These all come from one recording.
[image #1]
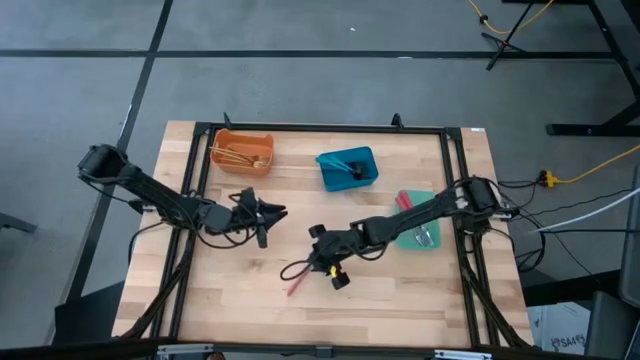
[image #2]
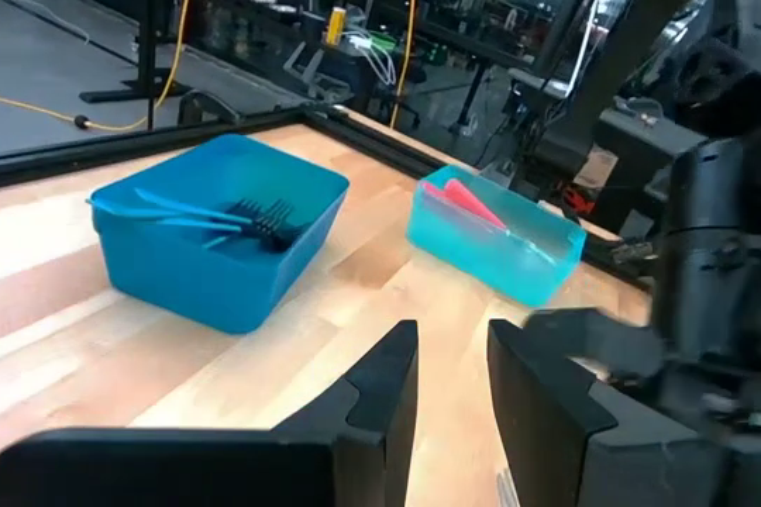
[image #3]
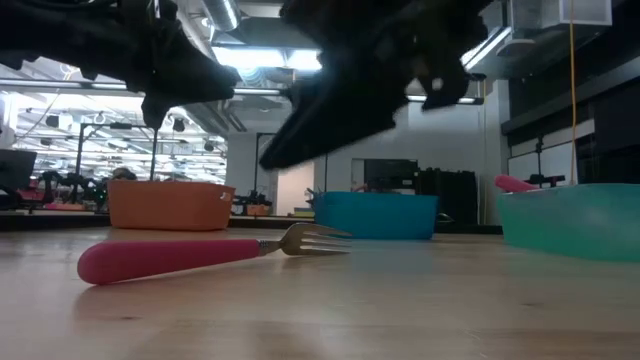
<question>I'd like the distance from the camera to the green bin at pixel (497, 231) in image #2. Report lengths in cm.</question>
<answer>46.4 cm</answer>
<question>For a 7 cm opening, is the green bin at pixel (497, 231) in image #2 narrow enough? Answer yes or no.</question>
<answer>No</answer>
